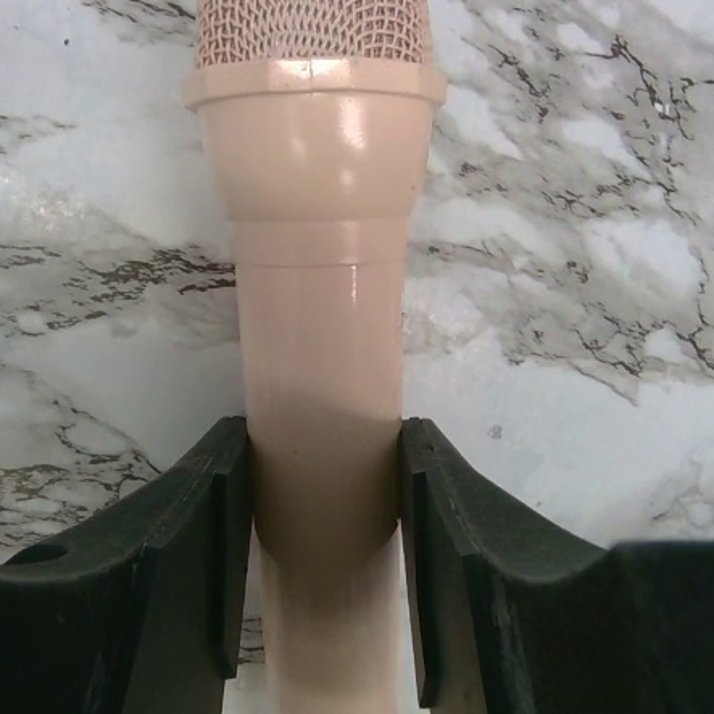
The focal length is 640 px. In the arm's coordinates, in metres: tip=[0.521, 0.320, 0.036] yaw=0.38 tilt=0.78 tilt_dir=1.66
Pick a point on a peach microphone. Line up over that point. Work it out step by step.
Peach microphone: pixel (313, 91)
Spot straight below the gripper: (329, 432)
Offset right in the image ≈ -0.013 m
Offset up in the image ≈ 0.065 m
Image right, in the arm's axes = (cos(yaw), sin(yaw)) = (cos(0.38), sin(0.38)) = (0.929, 0.371)
Image up, in the arm's axes = (-sin(yaw), cos(yaw)) = (-0.371, 0.929)
Move = offset right × image right + offset up × image up = -0.013 × (0.929, 0.371) + 0.065 × (-0.371, 0.929) = (-0.036, 0.056) m
Target = tip + move = (0.521, 0.320) + (-0.036, 0.056) = (0.485, 0.376) m
Length of the move = √((-0.036)² + 0.056²) = 0.067 m
Lined up already (within 0.02 m)? 0.067 ≥ 0.02, so no
